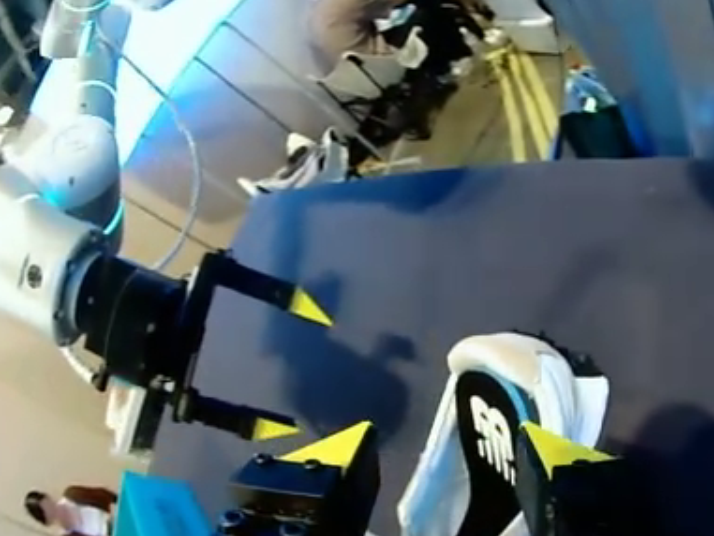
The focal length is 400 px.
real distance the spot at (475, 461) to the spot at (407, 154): 79.1 inches
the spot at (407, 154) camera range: 81.9 inches
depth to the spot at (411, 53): 70.9 inches
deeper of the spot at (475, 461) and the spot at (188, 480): the spot at (188, 480)
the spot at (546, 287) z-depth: 12.4 inches
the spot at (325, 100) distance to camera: 79.7 inches
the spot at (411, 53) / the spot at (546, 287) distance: 73.1 inches
